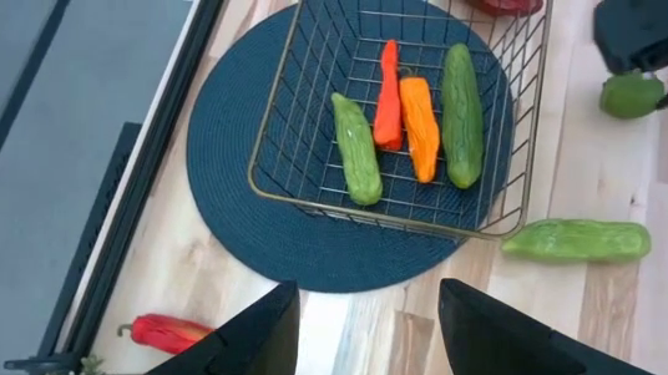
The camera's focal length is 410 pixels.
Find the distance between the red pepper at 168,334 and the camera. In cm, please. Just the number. 41.0
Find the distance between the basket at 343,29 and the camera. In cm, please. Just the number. 51.0
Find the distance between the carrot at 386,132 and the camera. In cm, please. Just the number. 43.2
